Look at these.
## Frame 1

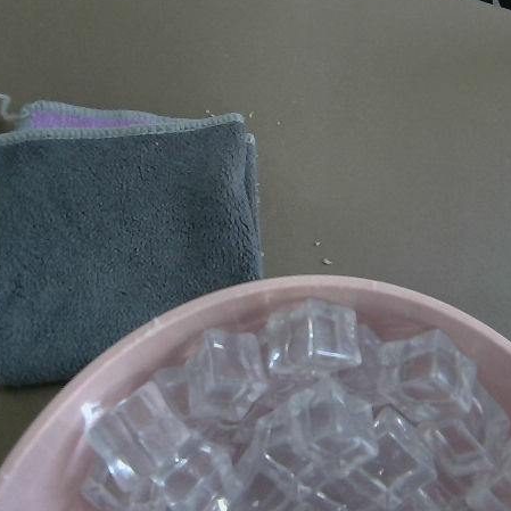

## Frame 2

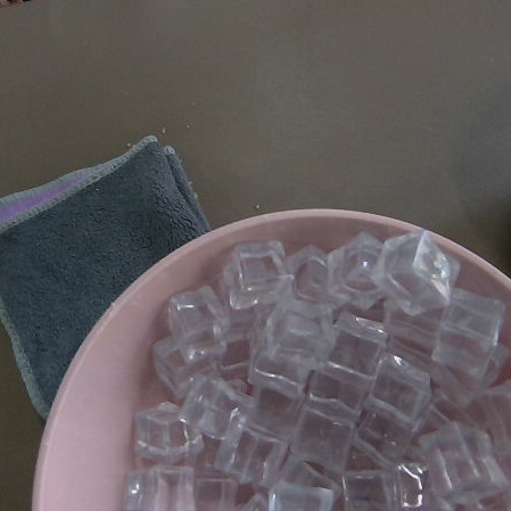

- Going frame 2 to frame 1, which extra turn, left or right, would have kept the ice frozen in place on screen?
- Left.
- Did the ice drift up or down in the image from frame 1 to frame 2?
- Up.
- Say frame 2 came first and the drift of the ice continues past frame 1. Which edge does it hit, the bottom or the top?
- The bottom.
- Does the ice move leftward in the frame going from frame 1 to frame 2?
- No.
